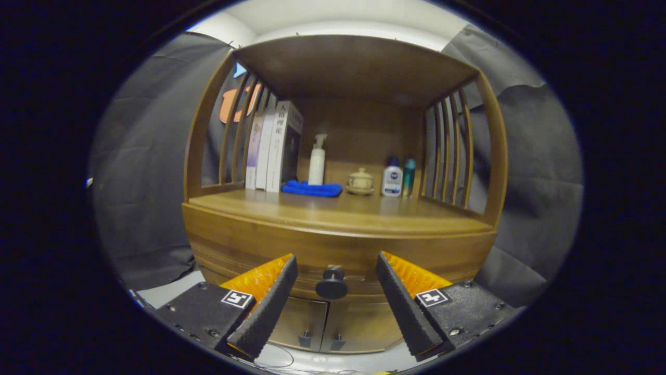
Q1. Along the viewing direction, how far away is the closed drawer seen at [333, 254]?
A1. That's 19.8 cm.

Q2. how far away is pixel [410, 248] from the camera in this shot
A2. It's roughly 19.4 cm from the lens.

Q3. Pixel [279, 272] vs pixel [316, 313]: is the first one farther from the camera? (yes/no)
A3. No

Q4. Which is more close to camera, pixel [418, 175] or pixel [297, 206]?
A4. Pixel [297, 206] is the nearer one.

Q5. does the camera sit more than 90 cm from pixel [282, 85]
(yes/no)
A5. No

Q6. Along the viewing direction, how far away is pixel [264, 186]?
A6. 43.2 cm or so.

Q7. How far is pixel [282, 85] located from the closed drawer seen at [333, 254]?
A7. It comes to 56.7 cm.

Q8. Give an estimate of the distance between pixel [297, 206] and pixel [264, 186].
A8. Around 19.7 cm.

